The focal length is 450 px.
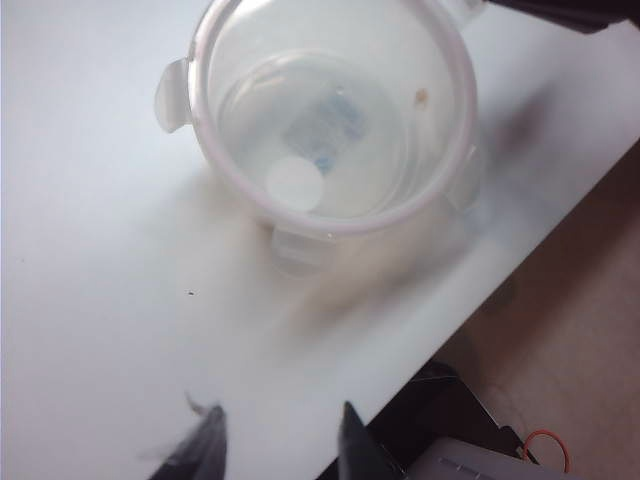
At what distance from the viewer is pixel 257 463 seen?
283 mm

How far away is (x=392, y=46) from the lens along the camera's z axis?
28.7 centimetres

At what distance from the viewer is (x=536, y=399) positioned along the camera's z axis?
3.714 feet

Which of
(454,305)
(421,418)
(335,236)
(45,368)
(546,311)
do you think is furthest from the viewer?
(546,311)

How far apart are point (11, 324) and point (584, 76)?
46.5 centimetres

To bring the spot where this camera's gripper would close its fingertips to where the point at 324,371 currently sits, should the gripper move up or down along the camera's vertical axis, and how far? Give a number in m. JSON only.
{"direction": "down", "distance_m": 0.049}

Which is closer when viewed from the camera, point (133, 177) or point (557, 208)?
point (133, 177)

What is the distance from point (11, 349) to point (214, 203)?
5.66 inches

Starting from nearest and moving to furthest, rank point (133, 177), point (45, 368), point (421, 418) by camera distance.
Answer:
point (45, 368) < point (133, 177) < point (421, 418)

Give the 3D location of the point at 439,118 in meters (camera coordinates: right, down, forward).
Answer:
(0.066, -0.073, 0.271)

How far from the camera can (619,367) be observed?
1.202 m

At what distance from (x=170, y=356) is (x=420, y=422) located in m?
0.769

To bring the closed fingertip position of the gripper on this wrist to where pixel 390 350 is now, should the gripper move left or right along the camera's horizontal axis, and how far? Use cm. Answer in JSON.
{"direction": "right", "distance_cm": 5.2}

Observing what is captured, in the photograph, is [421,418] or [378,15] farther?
[421,418]

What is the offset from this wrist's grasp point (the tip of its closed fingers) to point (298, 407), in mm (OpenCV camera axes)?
(-10, 70, 199)

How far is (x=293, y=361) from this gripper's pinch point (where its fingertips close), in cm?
20.7

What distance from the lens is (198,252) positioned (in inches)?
11.62

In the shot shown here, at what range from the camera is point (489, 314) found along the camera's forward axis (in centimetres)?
114.3

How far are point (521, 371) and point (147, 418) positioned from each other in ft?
3.504

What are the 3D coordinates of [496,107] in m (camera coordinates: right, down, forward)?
(0.135, -0.108, 0.367)

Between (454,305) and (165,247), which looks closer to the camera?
(165,247)

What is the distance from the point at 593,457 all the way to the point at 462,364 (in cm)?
41.6

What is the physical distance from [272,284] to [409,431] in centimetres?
74.4

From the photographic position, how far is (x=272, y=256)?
1.002 feet

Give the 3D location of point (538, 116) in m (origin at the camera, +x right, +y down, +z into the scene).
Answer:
(0.172, -0.102, 0.374)

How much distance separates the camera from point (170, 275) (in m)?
0.289

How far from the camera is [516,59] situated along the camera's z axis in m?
0.379
